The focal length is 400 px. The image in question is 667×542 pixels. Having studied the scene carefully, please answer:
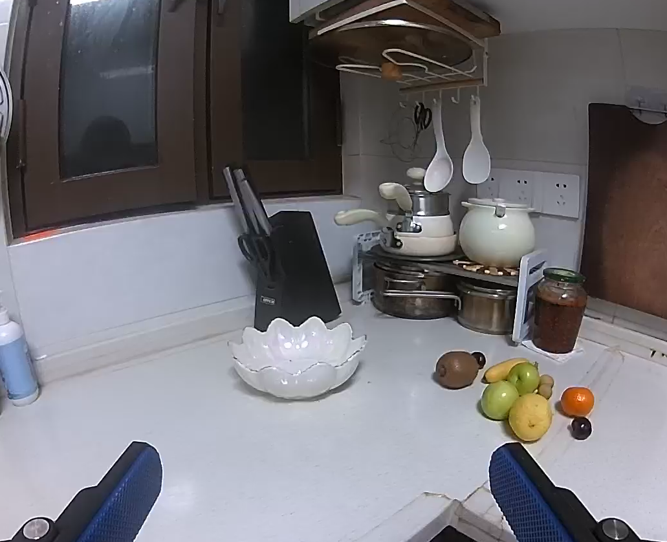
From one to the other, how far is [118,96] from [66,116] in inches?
4.08

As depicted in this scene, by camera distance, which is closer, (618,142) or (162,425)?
(162,425)

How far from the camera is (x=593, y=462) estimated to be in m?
0.348

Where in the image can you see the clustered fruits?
(518, 394)

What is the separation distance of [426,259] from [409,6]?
50.0 cm

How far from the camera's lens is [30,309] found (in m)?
0.528

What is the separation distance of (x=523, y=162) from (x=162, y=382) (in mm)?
831

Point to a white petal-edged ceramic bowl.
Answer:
(296, 360)

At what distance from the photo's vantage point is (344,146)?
986mm

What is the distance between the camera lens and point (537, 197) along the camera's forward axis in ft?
2.531

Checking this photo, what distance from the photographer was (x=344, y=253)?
0.962 meters

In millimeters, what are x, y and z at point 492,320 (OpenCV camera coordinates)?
(315, 90, 740)

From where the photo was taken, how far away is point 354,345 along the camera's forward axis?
57.7 cm

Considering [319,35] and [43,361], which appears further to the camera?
[319,35]

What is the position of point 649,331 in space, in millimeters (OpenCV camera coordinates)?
(632, 91, 603)

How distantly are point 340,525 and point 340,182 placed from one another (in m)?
0.842

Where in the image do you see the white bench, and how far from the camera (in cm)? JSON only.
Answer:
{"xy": [214, 475], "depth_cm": 36.3}

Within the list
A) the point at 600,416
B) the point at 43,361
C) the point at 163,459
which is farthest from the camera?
the point at 43,361

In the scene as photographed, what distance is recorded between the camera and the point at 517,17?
0.635 m

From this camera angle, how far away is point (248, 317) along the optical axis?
2.615 feet
